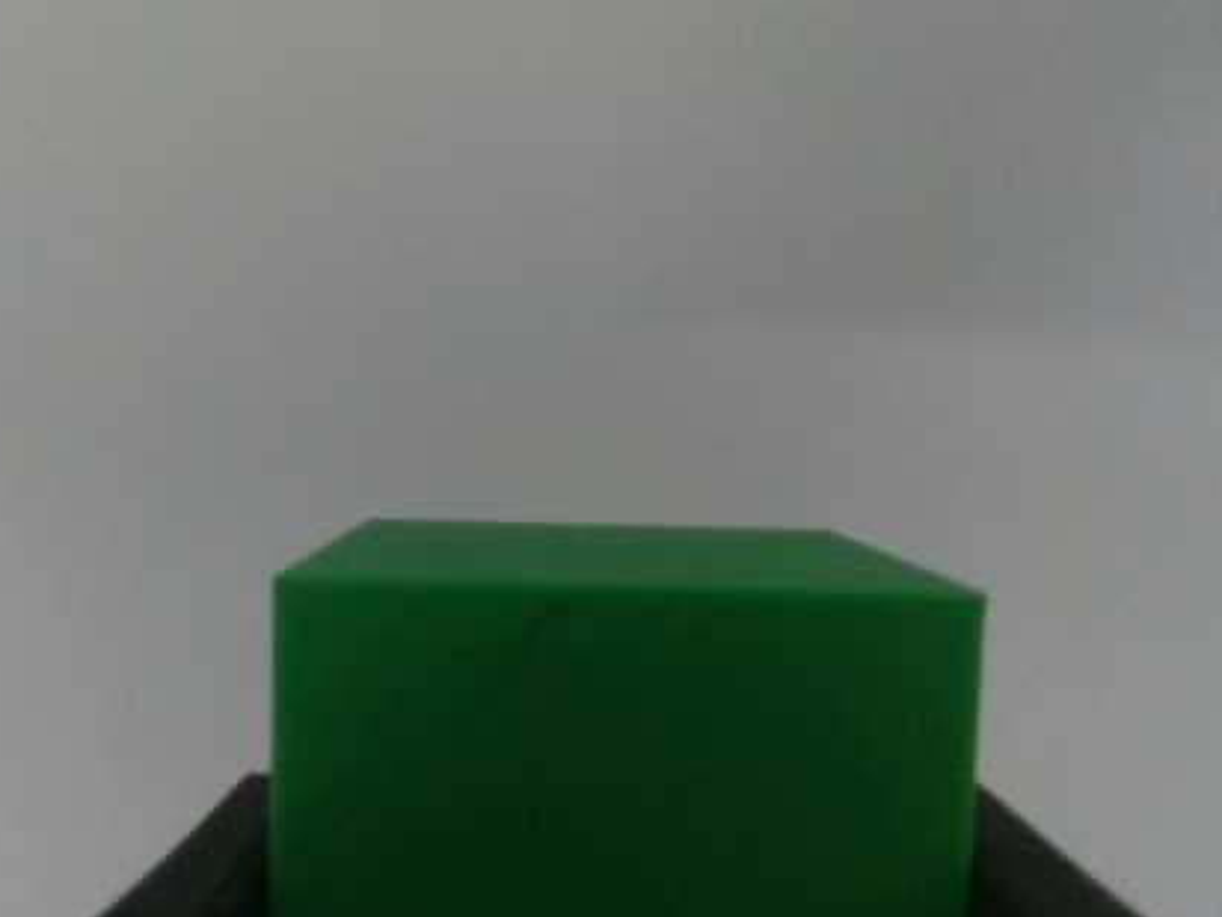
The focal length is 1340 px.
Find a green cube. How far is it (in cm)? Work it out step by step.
Location: (624, 728)
Endpoints: (273, 793), (970, 805)
Size in the image = √((970 - 273)² + (805 - 793)²) = 697 px
Actual size ≈ 5.5 cm
Distance = focal length · actual size / size in the image = 1340 · 5.5 / 697 = 10.6 cm
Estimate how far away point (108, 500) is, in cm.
22.7
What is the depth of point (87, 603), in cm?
22.7
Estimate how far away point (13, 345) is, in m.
0.224
